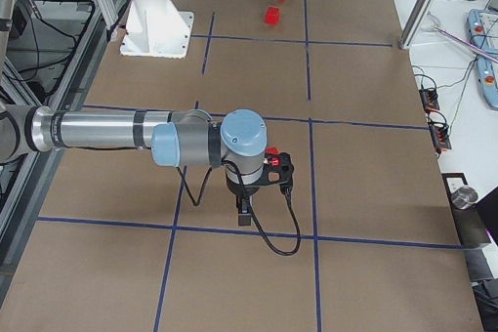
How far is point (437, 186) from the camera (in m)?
1.102
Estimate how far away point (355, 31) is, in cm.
150.8
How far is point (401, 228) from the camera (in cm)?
102.4
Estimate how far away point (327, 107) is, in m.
1.271
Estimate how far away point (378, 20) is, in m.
1.555
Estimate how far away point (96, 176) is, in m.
1.118
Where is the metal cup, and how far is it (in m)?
(463, 197), 1.086 m
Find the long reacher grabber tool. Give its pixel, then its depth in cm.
(458, 39), 162.0 cm
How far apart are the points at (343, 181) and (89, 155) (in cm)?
80.6
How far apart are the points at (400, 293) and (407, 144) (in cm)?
47.4
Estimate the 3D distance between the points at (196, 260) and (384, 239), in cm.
52.2
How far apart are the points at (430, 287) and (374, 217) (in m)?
0.216
